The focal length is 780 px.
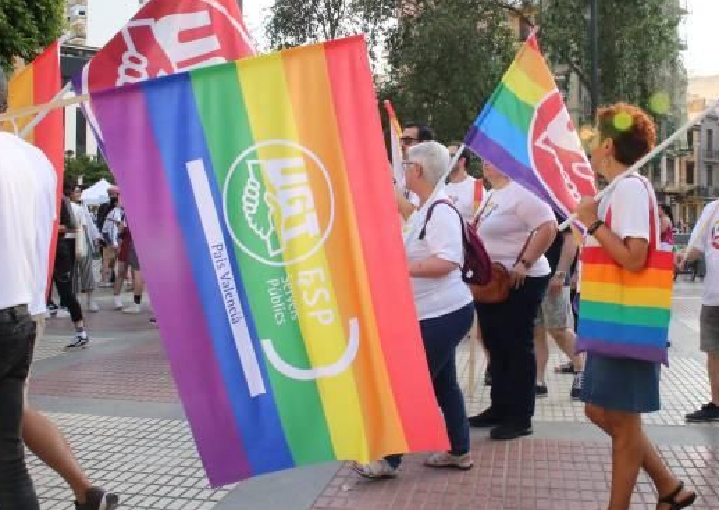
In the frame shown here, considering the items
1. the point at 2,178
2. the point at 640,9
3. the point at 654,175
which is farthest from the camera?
the point at 654,175

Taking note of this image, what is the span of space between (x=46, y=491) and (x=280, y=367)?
6.89 feet

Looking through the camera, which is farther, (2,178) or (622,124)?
(622,124)

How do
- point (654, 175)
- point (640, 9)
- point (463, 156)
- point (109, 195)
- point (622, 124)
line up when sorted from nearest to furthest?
point (622, 124) < point (463, 156) < point (109, 195) < point (640, 9) < point (654, 175)

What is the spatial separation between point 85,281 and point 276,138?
9497 millimetres

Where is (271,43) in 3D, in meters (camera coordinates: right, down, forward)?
(-2.78, -6.77, 25.13)

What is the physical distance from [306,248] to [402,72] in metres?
22.4

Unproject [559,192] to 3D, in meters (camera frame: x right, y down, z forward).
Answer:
(1.33, -0.42, 5.11)

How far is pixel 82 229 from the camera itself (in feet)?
32.5

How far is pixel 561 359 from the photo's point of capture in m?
7.90

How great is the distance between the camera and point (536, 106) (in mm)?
5290

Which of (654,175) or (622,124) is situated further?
(654,175)

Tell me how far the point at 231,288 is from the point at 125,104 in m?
0.70

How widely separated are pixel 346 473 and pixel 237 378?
1.88m

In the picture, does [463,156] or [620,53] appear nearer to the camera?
[463,156]

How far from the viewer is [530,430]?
5.02 metres

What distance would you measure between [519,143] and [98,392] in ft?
12.8

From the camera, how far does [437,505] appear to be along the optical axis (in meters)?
3.79

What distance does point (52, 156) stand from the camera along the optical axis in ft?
13.7

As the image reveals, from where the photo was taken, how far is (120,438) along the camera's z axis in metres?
5.07

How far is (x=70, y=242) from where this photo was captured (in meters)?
9.63

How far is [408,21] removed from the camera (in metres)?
24.2

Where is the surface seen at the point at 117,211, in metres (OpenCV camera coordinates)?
(-4.31, -0.77, 14.20)
